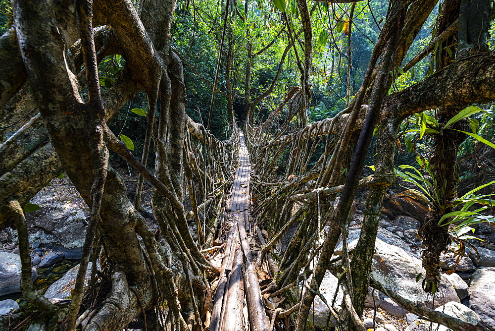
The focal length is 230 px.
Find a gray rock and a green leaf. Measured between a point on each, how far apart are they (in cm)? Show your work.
Gray rock: at (405, 275), depth: about 386.7 cm
Green leaf: at (463, 115), depth: about 115.4 cm
Difference across the image: about 263.5 cm
Depth difference = 386.7 - 115.4 = 271.3 cm
Total distance = sqrt(difference across the image^2 + depth difference^2) = sqrt(263.5^2 + 271.3^2) = 378.2 cm
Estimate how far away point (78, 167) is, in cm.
96.2
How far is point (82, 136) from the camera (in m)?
0.91
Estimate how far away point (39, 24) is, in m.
0.77
